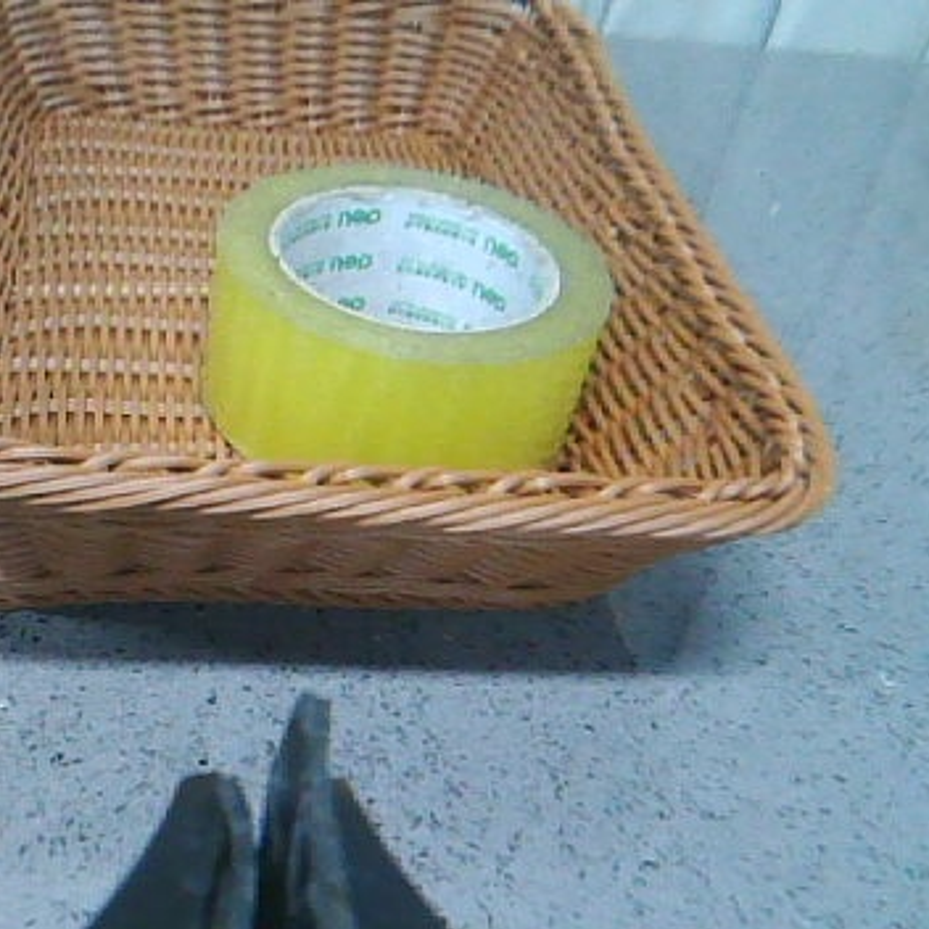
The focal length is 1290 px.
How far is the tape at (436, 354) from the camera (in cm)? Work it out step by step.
Actual size ≈ 10.3 cm
Opposite edges: (212, 308), (602, 325)
Size in the image = √((602 − 212)² + (325 − 308)²) = 390 px
Distance = focal length × actual size / size in the image = 1290 × 10.3 / 390 = 34.1 cm
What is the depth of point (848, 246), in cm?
53.7
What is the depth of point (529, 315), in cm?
36.4
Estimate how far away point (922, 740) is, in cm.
32.8
